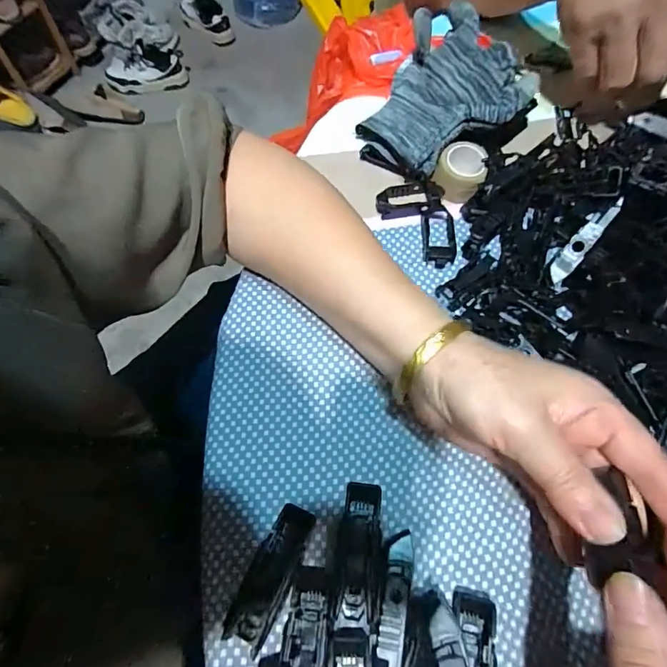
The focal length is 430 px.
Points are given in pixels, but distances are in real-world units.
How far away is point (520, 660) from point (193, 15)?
240.7 cm

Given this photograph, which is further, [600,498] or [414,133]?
[414,133]

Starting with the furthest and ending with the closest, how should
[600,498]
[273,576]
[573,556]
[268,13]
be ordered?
[268,13] > [273,576] > [573,556] > [600,498]

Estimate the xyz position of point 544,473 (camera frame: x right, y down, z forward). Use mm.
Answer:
(87, 58, 177)

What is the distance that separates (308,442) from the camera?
255 mm

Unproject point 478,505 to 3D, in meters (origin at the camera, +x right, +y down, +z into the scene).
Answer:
(0.080, 0.095, 0.239)

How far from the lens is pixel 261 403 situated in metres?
0.267

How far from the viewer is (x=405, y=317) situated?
0.223m

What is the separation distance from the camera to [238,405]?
0.267 metres

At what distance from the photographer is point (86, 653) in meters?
0.230

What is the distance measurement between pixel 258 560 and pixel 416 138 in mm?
307

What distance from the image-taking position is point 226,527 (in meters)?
0.236

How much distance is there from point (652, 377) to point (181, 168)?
29.5 centimetres

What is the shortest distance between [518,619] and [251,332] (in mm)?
220

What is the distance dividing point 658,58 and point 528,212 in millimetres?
122

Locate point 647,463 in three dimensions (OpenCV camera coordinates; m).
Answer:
(0.129, 0.054, 0.178)

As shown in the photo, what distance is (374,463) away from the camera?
25.1 cm

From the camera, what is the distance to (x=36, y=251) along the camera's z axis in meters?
0.178

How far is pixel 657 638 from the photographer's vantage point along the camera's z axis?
0.138 m

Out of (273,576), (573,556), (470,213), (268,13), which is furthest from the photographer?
(268,13)

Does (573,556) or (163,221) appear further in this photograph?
(163,221)

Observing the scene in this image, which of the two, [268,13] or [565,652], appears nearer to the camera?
[565,652]

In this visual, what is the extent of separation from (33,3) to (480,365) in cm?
218.7
